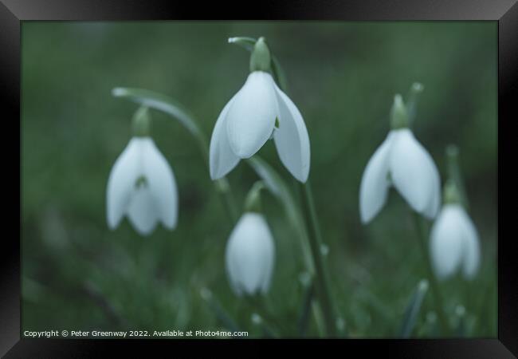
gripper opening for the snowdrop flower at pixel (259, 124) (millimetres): 24
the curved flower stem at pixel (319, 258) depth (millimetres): 247
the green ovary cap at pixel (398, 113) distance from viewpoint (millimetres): 255
